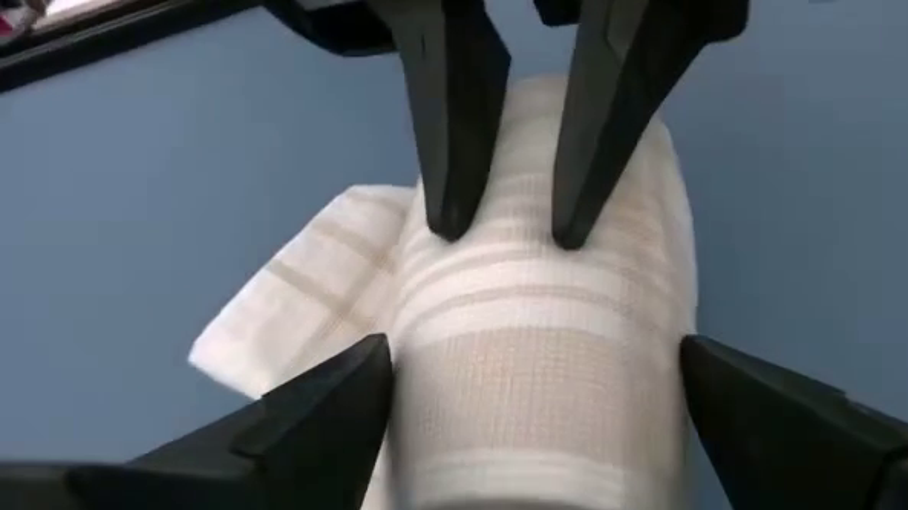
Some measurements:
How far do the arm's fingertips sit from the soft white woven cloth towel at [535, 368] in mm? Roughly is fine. 17mm
